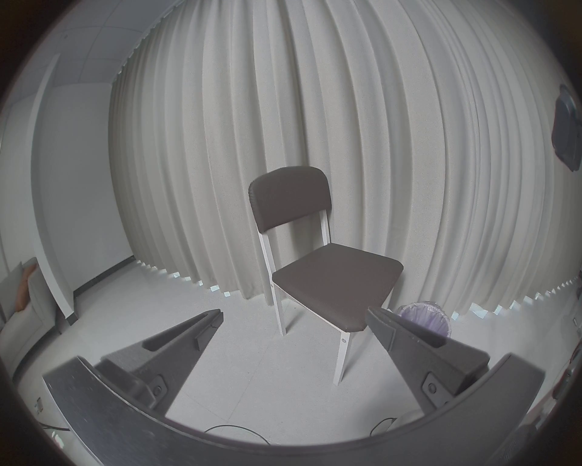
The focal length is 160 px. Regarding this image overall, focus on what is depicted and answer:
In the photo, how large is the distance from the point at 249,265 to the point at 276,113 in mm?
849

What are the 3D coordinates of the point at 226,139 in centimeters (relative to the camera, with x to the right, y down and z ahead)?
(-32.3, -48.3, 69.1)

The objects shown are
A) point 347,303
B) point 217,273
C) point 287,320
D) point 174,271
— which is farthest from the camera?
point 174,271

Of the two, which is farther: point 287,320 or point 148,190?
point 148,190

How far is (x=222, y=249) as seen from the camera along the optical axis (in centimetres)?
100.5

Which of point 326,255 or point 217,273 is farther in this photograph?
point 217,273

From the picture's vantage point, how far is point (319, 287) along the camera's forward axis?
476 mm

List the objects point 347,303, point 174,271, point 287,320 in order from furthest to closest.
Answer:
point 174,271 > point 287,320 > point 347,303

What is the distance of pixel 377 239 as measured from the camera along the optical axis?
0.626 m

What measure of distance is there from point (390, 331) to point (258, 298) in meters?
1.114

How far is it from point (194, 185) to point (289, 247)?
67.1cm

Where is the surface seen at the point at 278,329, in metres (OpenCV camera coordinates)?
(-0.068, 0.540, 0.810)

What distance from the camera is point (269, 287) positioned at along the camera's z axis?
0.910 meters

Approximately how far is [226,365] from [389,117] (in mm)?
1275

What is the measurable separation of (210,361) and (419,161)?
4.393ft

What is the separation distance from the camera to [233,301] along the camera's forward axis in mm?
1061

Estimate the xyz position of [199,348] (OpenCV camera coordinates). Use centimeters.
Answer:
(-4.8, 6.1, 6.5)

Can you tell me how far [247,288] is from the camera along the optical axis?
1.038 m

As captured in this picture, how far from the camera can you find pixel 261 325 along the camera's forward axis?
841 millimetres

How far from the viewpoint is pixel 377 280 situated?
46.0 cm

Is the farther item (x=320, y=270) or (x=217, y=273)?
(x=217, y=273)

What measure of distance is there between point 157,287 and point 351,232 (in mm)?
1823

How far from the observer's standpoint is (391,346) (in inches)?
2.40
